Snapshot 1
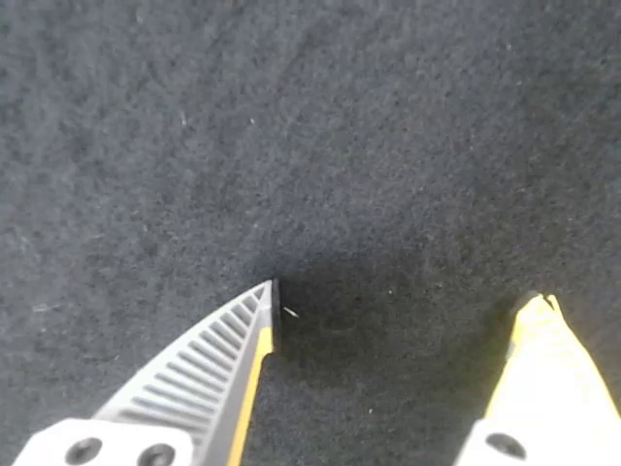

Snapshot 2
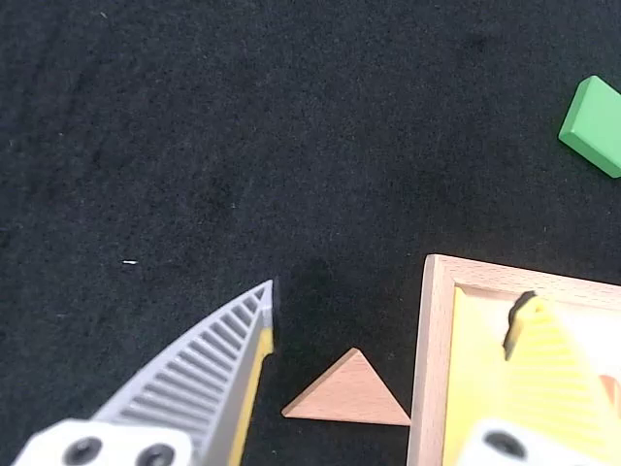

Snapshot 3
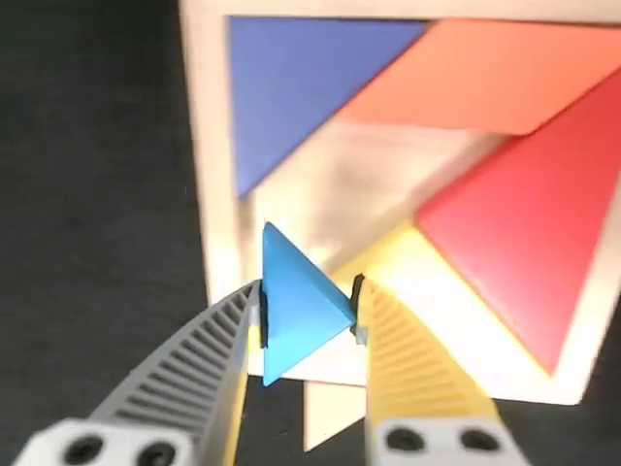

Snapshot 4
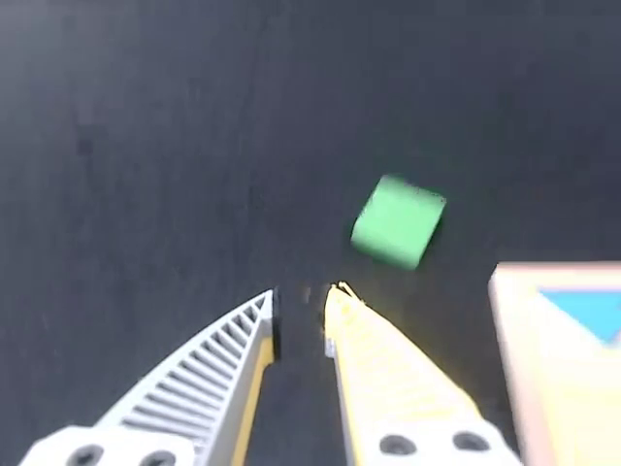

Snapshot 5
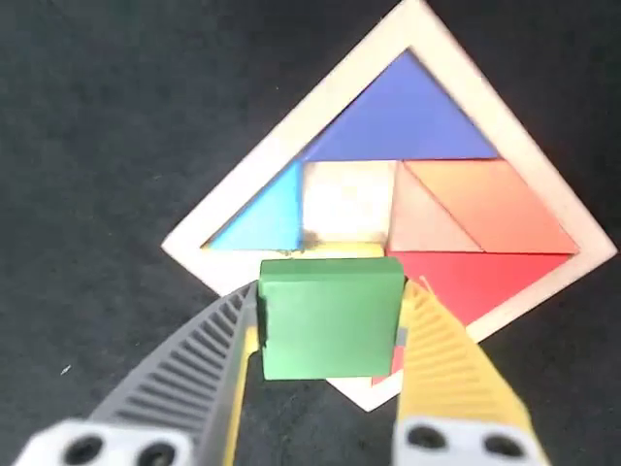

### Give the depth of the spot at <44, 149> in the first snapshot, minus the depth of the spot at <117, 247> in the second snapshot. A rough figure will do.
-5 cm.

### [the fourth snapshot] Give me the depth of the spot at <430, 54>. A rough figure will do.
29 cm.

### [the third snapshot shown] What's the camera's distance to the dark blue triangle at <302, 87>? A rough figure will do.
12 cm.

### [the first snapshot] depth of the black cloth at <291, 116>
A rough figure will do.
10 cm.

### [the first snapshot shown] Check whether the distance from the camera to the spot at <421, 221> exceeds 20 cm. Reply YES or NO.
NO.

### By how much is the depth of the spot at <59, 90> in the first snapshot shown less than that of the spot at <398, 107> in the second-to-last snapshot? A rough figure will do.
17 cm.

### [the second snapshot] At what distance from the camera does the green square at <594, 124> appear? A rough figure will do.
20 cm.

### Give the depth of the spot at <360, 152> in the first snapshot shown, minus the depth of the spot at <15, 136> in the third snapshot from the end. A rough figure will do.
-3 cm.

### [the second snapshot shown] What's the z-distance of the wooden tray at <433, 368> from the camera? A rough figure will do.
15 cm.

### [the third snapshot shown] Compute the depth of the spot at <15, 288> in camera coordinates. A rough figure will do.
16 cm.

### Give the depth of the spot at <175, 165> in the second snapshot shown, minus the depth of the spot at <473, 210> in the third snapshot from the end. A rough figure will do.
4 cm.

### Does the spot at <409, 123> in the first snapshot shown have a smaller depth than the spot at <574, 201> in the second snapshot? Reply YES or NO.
YES.

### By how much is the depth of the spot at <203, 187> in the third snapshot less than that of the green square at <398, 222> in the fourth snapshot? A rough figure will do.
9 cm.

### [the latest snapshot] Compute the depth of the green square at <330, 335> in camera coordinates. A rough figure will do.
12 cm.

